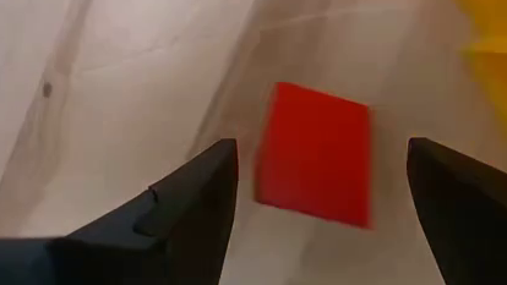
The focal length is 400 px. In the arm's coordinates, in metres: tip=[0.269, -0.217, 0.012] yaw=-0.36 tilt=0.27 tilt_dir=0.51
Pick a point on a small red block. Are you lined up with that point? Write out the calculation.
Small red block: pixel (315, 155)
Going straight down, the gripper lands at: (319, 160)
Gap right in the image ≈ -0.001 m
Gap up in the image ≈ 0.001 m
Image right, in the arm's axes = (cos(yaw), sin(yaw)) = (cos(-0.36), sin(-0.36)) = (0.936, -0.352)
Image up, in the arm's axes = (-sin(yaw), cos(yaw)) = (0.352, 0.936)
Move = gap right × image right + gap up × image up = -0.001 × (0.936, -0.352) + 0.001 × (0.352, 0.936) = (-0.001, 0.001) m
Target = tip + move = (0.269, -0.217) + (-0.001, 0.001) = (0.268, -0.216) m
Length of the move = √((-0.001)² + 0.001²) = 0.001 m
Lined up (within 0.02 m)? 0.001 < 0.02, so yes
